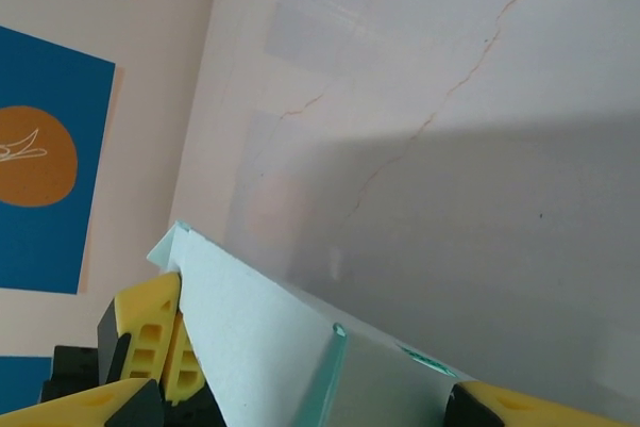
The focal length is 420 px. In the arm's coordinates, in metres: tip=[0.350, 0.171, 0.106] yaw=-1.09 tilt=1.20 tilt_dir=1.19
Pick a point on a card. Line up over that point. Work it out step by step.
Card: pixel (247, 357)
Going straight down, the gripper lands at: (303, 399)
Gap right in the image: about -0.032 m
Gap up in the image: about 0.011 m
Image right, in the arm's axes = (cos(yaw), sin(yaw)) = (cos(-1.09), sin(-1.09)) = (0.462, -0.887)
Image up, in the arm's axes = (-sin(yaw), cos(yaw)) = (0.887, 0.462)
Move = gap right * image right + gap up * image up = -0.032 * (0.462, -0.887) + 0.011 * (0.887, 0.462) = (-0.005, 0.033) m
Target = tip + move = (0.350, 0.171) + (-0.005, 0.033) = (0.345, 0.204) m
Length of the move = sqrt((-0.005)^2 + 0.033^2) = 0.033 m
Lined up before the move (within 0.02 m)? 0.033 >= 0.02, so no
